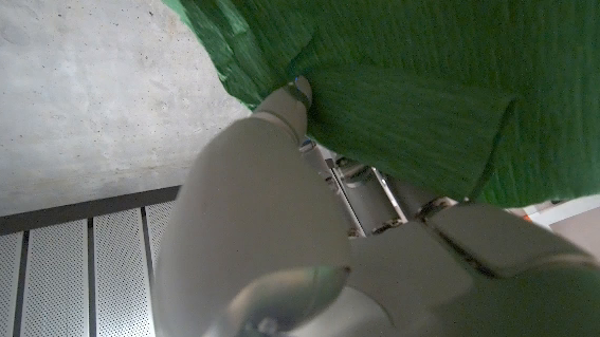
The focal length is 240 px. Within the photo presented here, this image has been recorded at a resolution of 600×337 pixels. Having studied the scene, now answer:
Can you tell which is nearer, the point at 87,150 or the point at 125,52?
the point at 125,52

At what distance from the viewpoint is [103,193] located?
44.44 inches

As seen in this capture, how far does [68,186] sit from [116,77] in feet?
1.87

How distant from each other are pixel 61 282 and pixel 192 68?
94.9 centimetres

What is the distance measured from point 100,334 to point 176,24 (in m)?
1.09

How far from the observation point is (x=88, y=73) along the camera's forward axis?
73.1cm

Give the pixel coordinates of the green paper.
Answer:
(418, 78)

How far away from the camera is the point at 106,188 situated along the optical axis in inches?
43.70

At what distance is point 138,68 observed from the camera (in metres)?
0.78

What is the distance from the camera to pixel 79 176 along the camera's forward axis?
1.01 metres

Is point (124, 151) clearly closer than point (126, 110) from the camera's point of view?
No

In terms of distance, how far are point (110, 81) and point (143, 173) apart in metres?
0.47

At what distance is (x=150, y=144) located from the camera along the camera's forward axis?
1.02 meters

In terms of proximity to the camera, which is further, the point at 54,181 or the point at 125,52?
the point at 54,181

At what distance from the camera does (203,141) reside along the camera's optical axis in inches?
44.76

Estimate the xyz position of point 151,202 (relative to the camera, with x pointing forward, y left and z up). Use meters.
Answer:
(1.220, 0.753, -0.161)

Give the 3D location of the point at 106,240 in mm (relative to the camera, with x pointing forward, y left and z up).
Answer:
(1081, 872, -301)

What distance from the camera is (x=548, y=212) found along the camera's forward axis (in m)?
0.40
